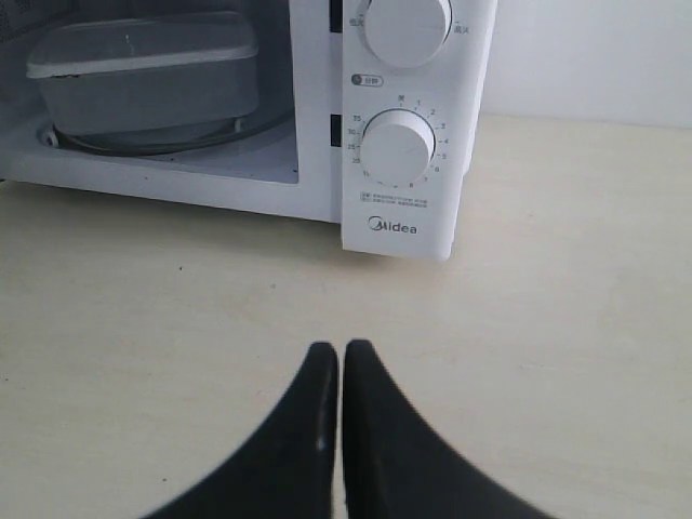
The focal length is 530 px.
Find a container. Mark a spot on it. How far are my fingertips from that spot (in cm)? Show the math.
Where the fingertips would meet: at (351, 386), depth ≈ 12.0 cm
Container: at (140, 70), depth ≈ 43.6 cm
Forward = object depth - fingertip depth = 43.6 - 12.0 = 31.6 cm
Right of the fingertips ≈ -16.7 cm
Down from the fingertips ≈ -16.9 cm
Distance = sqrt(forward^2 + right^2 + down^2) = sqrt(31.6^2 + (-16.7)^2 + (-16.9)^2) = 39.5 cm
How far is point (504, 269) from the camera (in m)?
0.416
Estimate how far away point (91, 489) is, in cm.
27.3
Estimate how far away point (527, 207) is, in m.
0.489
